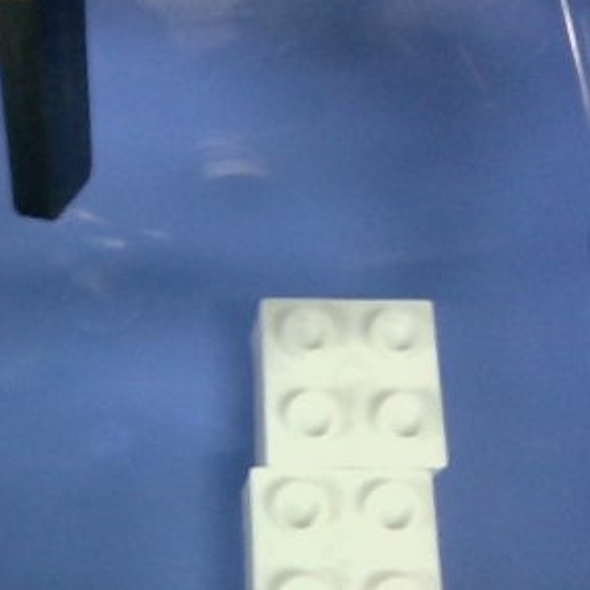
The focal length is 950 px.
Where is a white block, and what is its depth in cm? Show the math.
Pixel: (341, 541)
Opposite edges: (248, 562), (438, 562)
Size in the image = 438 - 248 = 190 px
Actual size ≈ 3.2 cm
Distance = focal length · actual size / size in the image = 950 · 3.2 / 190 = 16.0 cm
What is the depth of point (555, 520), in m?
0.186
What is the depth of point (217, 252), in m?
0.202
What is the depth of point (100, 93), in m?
0.213
